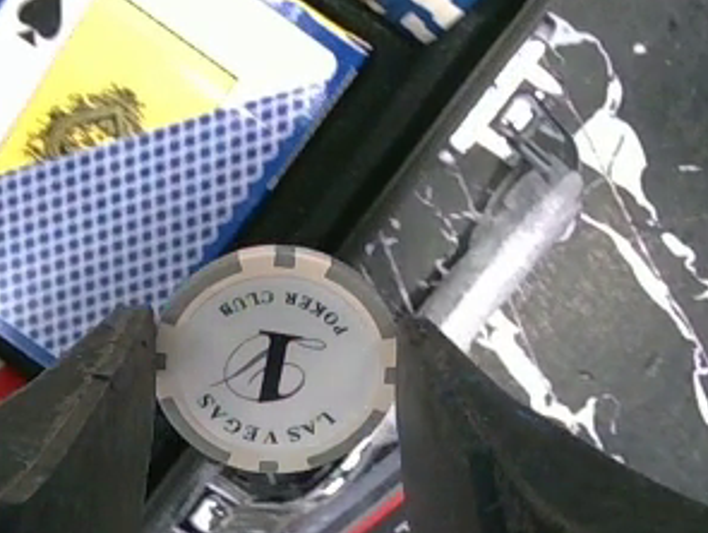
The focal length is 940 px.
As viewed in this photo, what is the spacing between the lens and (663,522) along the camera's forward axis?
0.072 metres

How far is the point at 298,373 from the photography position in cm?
15.0

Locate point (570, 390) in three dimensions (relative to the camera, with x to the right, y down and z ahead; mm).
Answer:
(51, 29, 228)

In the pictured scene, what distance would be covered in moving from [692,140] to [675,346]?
0.048 meters

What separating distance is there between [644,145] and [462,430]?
0.138 metres

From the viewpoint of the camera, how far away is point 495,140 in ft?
0.601

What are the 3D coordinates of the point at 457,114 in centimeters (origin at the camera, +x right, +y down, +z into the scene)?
(1.9, -2.9, 18.0)

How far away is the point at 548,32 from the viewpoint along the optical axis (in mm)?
210

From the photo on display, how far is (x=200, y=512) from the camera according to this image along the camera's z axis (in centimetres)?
19.7

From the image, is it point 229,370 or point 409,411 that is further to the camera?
point 229,370

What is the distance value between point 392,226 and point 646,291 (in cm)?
6.1

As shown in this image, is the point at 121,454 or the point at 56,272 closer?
the point at 121,454

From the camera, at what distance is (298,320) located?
0.146 meters

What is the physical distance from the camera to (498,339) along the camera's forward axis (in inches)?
8.86

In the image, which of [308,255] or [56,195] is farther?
[56,195]

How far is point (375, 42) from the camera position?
0.592 feet

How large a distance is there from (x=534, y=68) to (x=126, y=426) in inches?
4.48

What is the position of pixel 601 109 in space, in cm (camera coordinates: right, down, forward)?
(5.5, -3.6, 21.4)

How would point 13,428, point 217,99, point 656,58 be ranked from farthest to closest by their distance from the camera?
point 656,58
point 217,99
point 13,428

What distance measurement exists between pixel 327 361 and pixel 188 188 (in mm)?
54

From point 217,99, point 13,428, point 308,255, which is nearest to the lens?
point 13,428

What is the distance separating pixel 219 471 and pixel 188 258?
0.149 ft

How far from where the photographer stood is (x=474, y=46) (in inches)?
6.84
